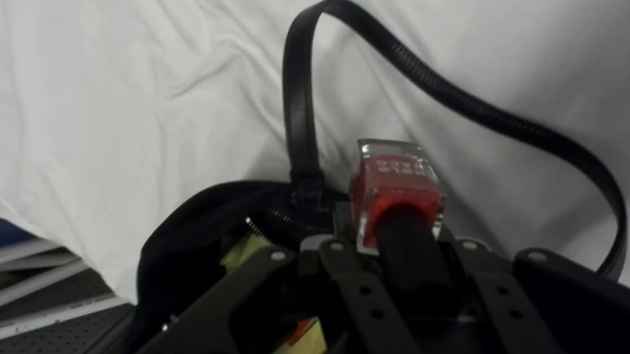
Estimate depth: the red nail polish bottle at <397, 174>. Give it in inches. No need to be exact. ~6 in.
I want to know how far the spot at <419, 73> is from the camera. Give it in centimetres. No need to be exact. ~27 cm.
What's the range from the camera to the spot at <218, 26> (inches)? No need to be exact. ~13 in.
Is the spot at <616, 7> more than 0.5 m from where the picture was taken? No.
